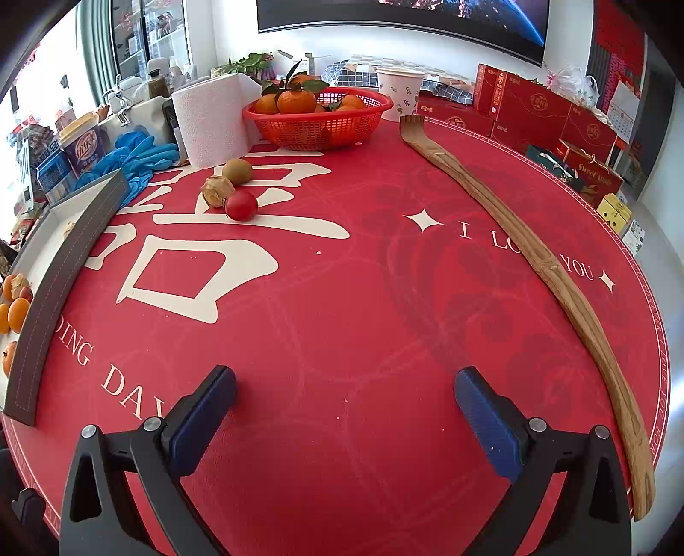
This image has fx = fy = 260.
Estimate the true distance between the spot at (253, 201) and the spot at (474, 92). Give it in inches.

61.5 in.

Let me know the depth of the spot at (253, 201). Give it in inches.

6.8 in.

camera to the spot at (392, 485) distance pls
Give it in inches.

3.4 in.

